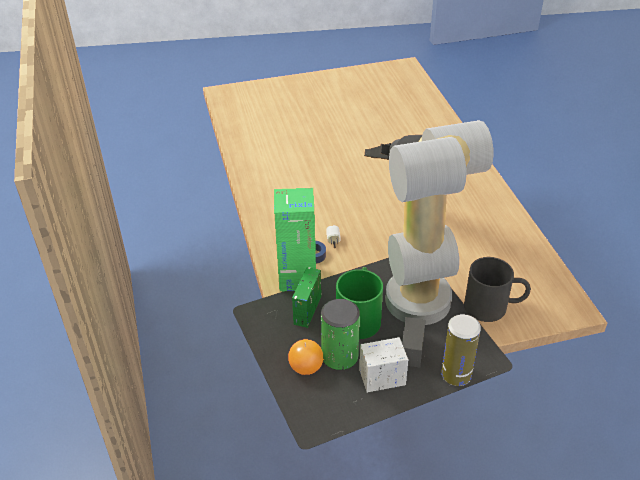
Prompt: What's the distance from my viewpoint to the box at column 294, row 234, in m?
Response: 1.44

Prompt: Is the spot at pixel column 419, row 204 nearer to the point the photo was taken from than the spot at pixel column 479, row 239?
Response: Yes

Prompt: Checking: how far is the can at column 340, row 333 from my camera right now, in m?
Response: 1.32

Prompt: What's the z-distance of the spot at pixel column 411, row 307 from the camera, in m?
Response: 1.45

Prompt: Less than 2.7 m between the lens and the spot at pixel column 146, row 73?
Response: No

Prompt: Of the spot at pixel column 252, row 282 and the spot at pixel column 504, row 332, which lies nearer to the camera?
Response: spot at pixel column 504, row 332

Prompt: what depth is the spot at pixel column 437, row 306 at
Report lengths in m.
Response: 1.45

